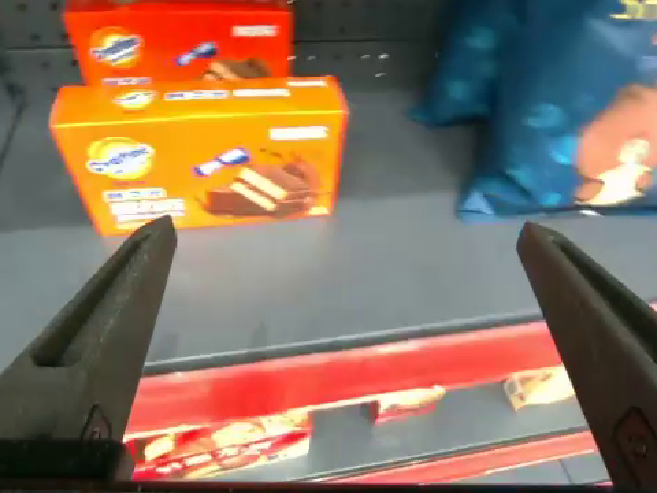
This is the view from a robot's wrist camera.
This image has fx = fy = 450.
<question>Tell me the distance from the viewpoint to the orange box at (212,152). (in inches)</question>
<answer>11.4</answer>
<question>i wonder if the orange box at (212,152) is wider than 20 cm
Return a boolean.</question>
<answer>false</answer>
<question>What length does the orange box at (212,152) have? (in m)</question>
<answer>0.173</answer>
